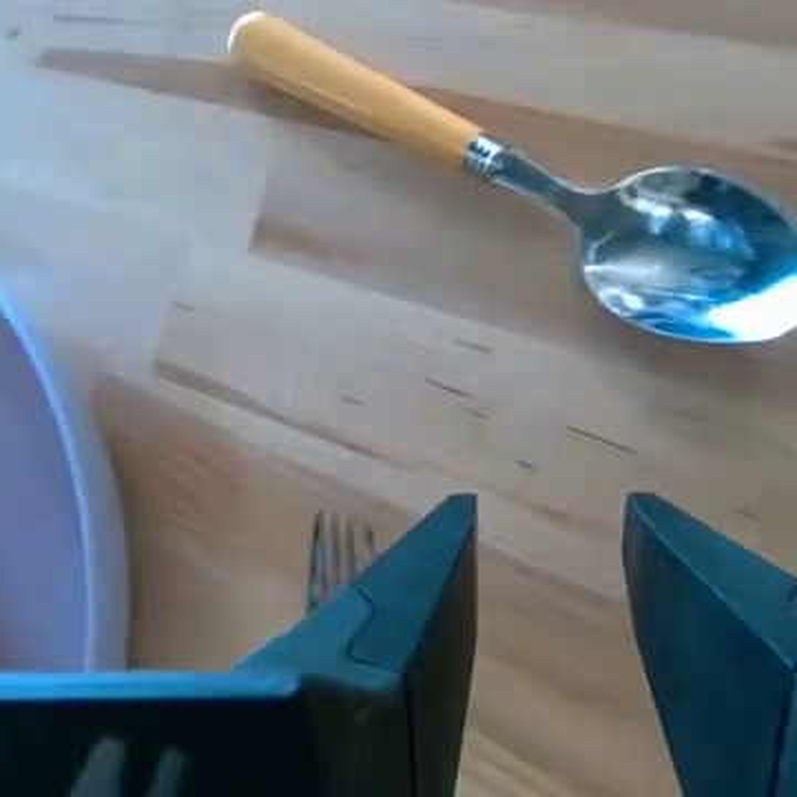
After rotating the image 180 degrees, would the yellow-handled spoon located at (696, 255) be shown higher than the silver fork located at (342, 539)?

no

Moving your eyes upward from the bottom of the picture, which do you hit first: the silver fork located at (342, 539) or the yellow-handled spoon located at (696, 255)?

the silver fork

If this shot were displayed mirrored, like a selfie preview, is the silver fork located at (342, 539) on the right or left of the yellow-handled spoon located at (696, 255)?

right

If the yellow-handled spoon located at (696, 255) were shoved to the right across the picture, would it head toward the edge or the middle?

the edge

